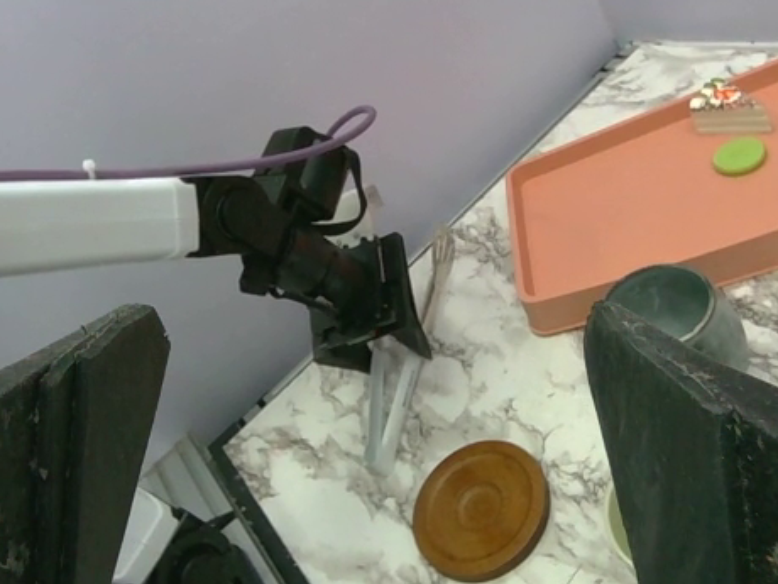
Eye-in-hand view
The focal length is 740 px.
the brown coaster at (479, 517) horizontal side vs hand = Right
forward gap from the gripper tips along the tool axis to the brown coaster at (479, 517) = 103 millimeters
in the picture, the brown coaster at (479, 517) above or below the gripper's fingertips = Below
